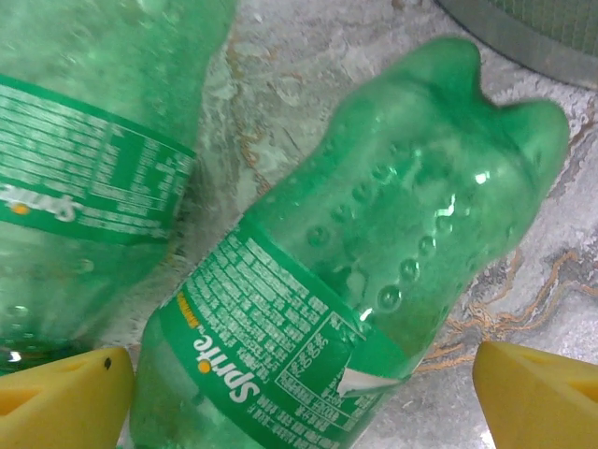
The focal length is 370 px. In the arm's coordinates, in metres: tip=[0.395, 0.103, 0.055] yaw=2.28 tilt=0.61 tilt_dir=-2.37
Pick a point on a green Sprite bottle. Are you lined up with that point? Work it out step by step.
Green Sprite bottle: at (374, 253)
Spot straight below the gripper: (304, 363)
Offset right in the picture ≈ 0.015 m
Offset up in the picture ≈ 0.025 m
Picture right, in the arm's axes = (cos(yaw), sin(yaw)) = (cos(2.28), sin(2.28)) = (-0.651, 0.759)
Picture up, in the arm's axes = (-sin(yaw), cos(yaw)) = (-0.759, -0.651)
Move = offset right * picture right + offset up * picture up = 0.015 * (-0.651, 0.759) + 0.025 * (-0.759, -0.651) = (-0.029, -0.005) m
Target = tip + move = (0.395, 0.103) + (-0.029, -0.005) = (0.366, 0.098) m
Distance to move = sqrt((-0.029)^2 + (-0.005)^2) = 0.029 m
Lined up (within 0.02 m)? 0.029 >= 0.02, so no
